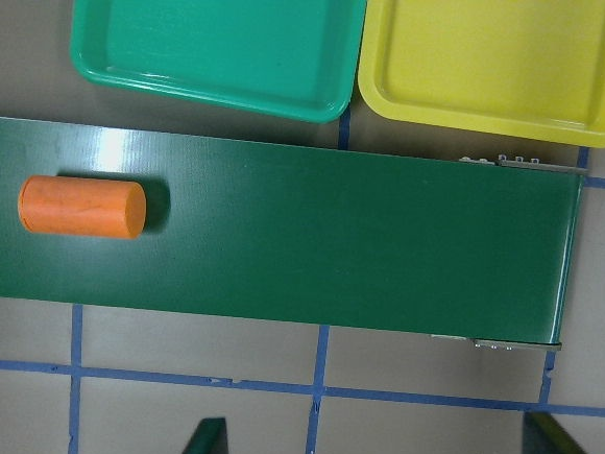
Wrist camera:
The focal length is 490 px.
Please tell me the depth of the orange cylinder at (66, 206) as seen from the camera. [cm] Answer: Somewhere near 37.5 centimetres.
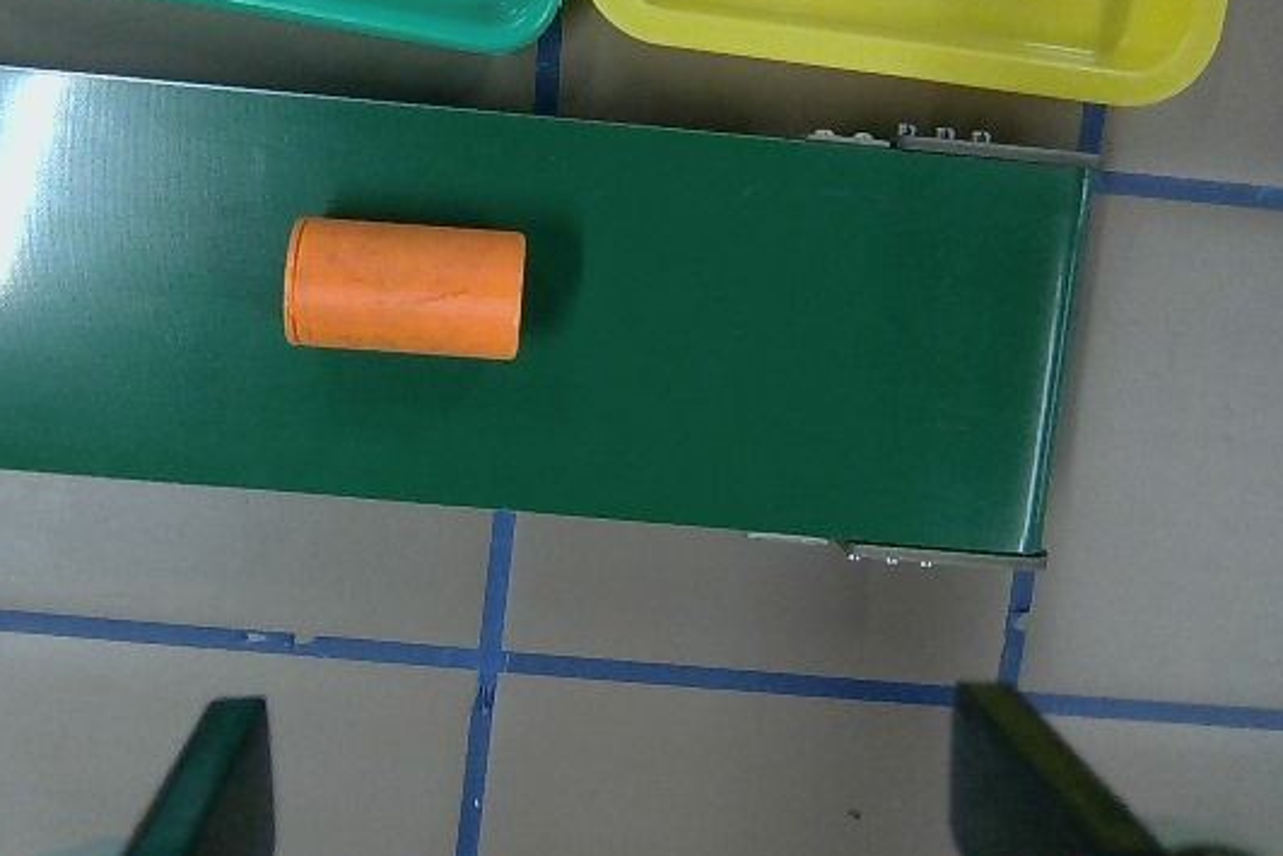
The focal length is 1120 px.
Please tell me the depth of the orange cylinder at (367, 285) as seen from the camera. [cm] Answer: Somewhere near 38.7 centimetres.
